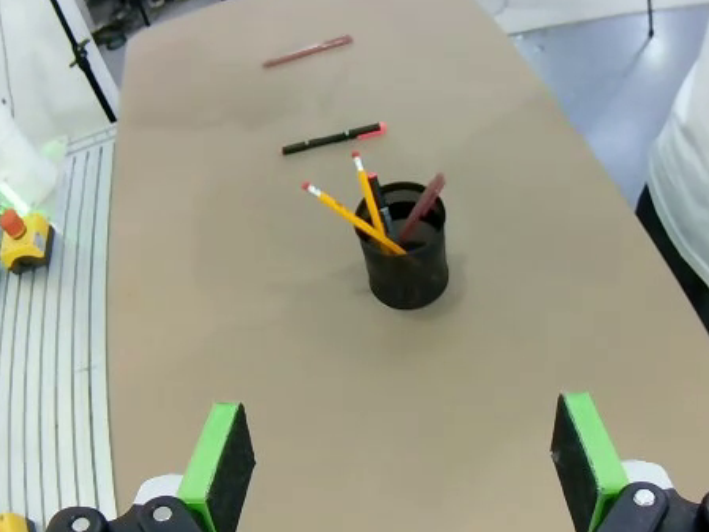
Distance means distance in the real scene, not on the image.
The distance from pixel (611, 237) to pixel (525, 43) is 194.0 centimetres.
Pixel (289, 414) and pixel (250, 392) sit about 4.8 centimetres from each other.
Looking through the camera, pixel (548, 403) is about 48.8 centimetres away.
The distance between the camera and pixel (525, 43) comes out to 222.5 centimetres.
By my estimate, pixel (611, 237) is 56.9 centimetres from the camera.
The distance between the lens and pixel (463, 82) is 74.1 centimetres.
